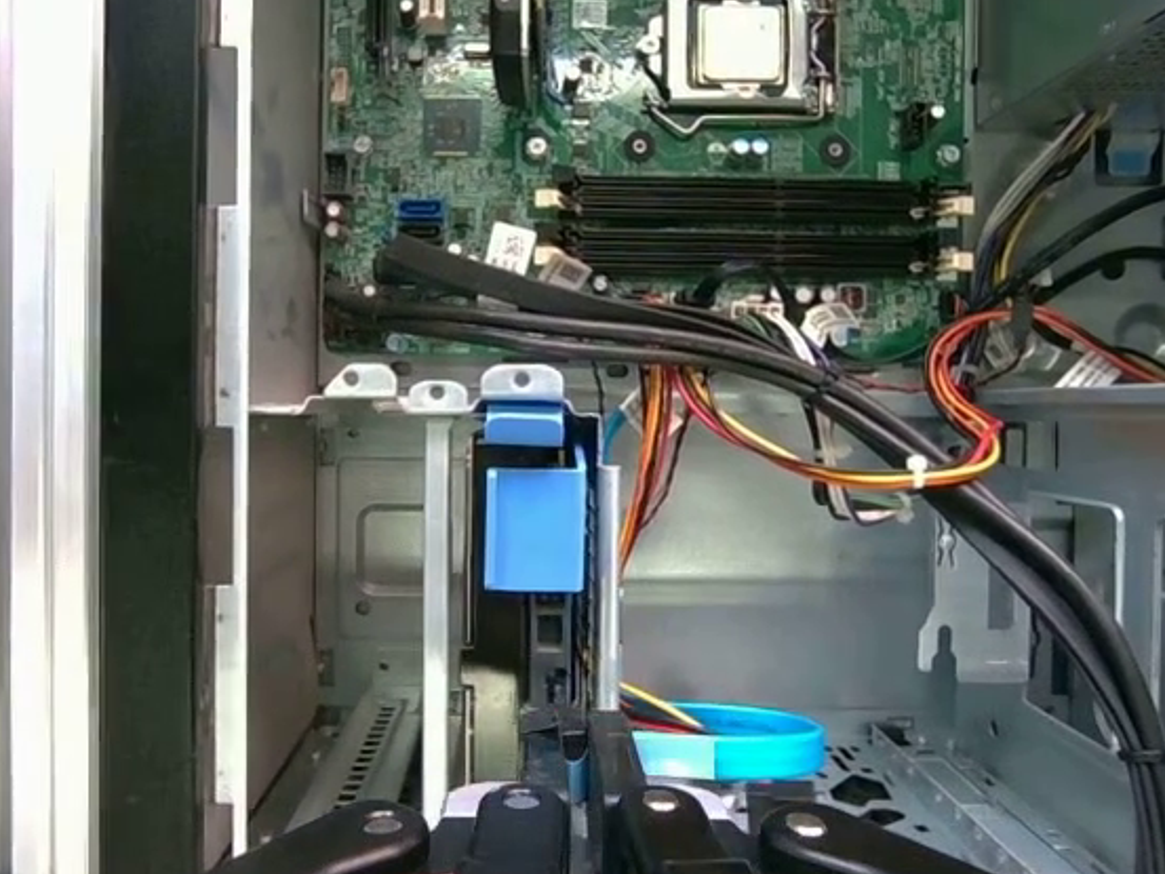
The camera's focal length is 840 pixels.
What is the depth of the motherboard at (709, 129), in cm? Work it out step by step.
True size ≈ 24.5 cm
Opposite edges: (325, 129), (963, 129)
Apparent size = 963 − 325 = 638 px
Depth = focal length × true size ÷ apparent size = 840 × 24.5 ÷ 638 = 32.3 cm
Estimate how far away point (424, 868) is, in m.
0.102
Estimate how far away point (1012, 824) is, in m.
0.260
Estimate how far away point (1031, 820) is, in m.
0.265
